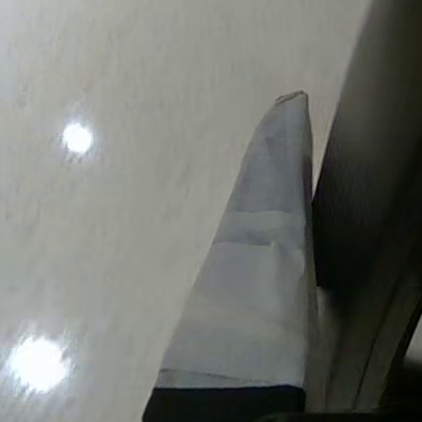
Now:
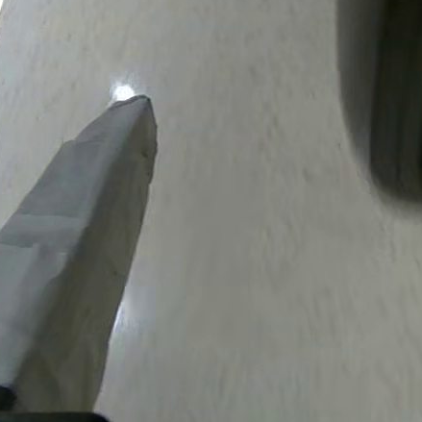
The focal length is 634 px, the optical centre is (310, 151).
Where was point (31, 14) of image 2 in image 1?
out of view
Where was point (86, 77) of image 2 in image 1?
out of view
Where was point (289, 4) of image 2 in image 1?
[211, 179]
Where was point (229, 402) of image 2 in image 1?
out of view
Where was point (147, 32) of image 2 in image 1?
[65, 205]
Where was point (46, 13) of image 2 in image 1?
out of view
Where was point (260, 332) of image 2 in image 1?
out of view
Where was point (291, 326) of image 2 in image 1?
out of view
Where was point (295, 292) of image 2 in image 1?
out of view
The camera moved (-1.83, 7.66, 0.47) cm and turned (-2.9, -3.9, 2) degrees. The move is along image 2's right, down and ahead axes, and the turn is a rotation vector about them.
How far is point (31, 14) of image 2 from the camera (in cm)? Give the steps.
Same point in image 1: out of view, so can't triangulate
Depth ≈ 33.8 cm
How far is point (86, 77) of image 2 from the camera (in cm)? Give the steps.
Same point in image 1: out of view, so can't triangulate
Depth ≈ 31.2 cm
